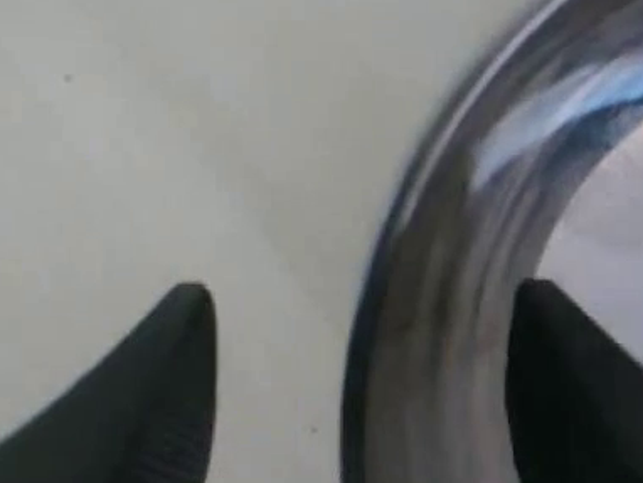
Looking down the gripper's axis, the fingertips are behind the smooth steel bowl seen at x=642, y=256 by 3 cm.
The TCP must translate sideways to align with the smooth steel bowl seen at x=642, y=256, by 5 cm to the right.
